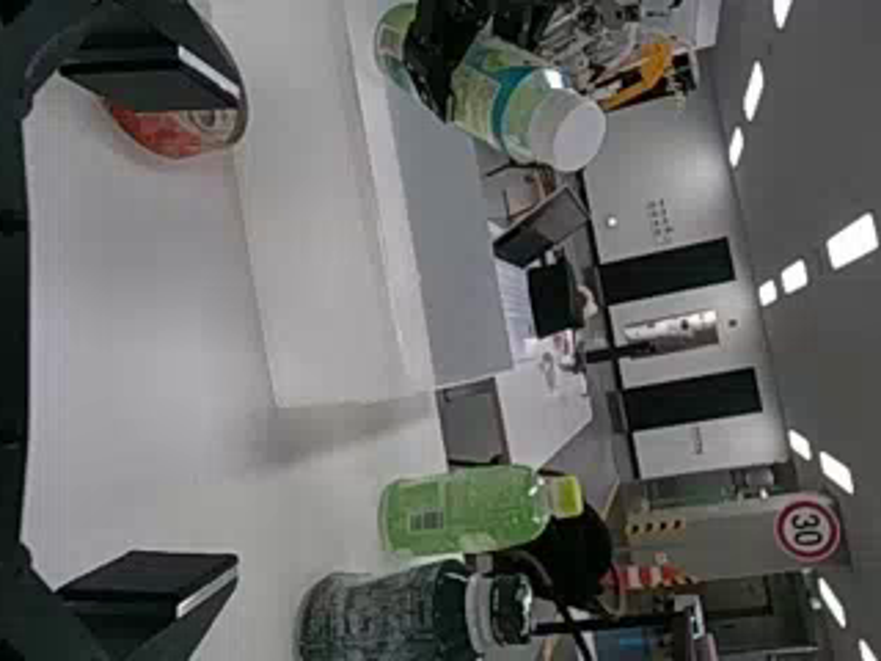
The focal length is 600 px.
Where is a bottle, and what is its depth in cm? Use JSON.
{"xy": [477, 510], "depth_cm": 44.9}
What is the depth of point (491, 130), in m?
0.347
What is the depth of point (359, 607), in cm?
34.5
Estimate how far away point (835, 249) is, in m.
5.375
